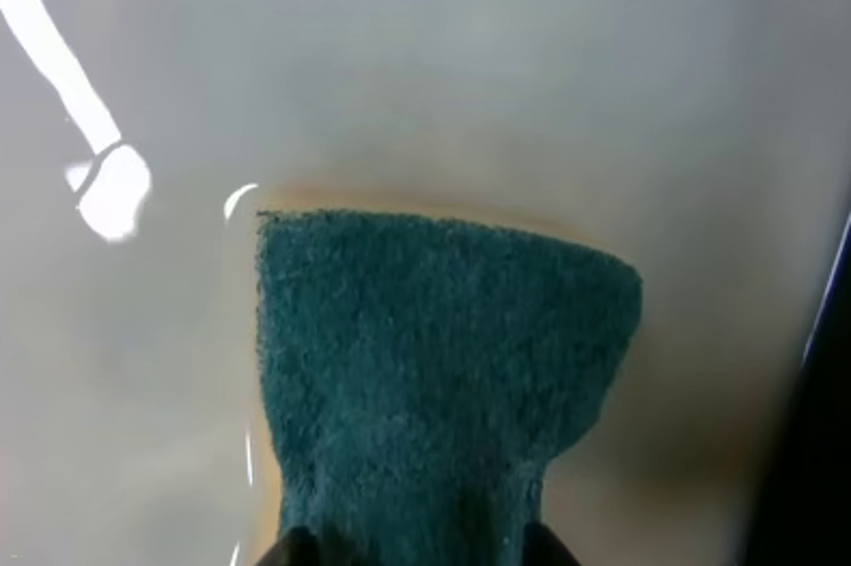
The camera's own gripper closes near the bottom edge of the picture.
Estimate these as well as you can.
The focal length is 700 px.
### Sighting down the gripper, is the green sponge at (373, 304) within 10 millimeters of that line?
no

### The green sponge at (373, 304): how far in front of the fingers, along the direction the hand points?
1 inch

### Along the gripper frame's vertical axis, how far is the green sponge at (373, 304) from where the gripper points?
27 millimeters up

